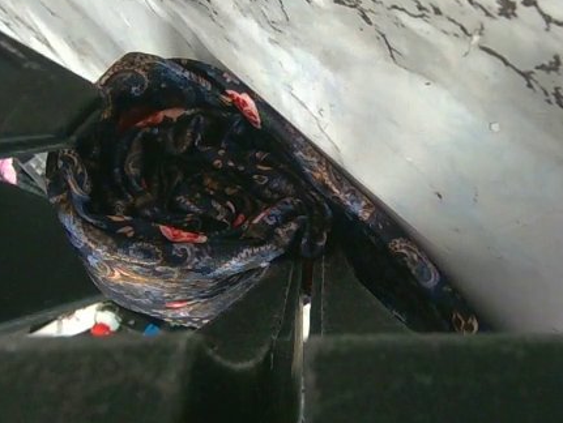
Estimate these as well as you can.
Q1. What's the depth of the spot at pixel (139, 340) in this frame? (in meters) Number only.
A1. 0.036

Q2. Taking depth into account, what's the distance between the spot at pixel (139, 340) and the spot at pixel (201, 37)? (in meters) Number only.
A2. 0.098

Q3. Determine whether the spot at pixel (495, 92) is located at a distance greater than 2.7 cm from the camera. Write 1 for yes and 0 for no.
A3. 1

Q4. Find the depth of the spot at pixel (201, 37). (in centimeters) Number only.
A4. 12.0

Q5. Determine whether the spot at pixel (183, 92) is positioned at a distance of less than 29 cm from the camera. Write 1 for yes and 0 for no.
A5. 1

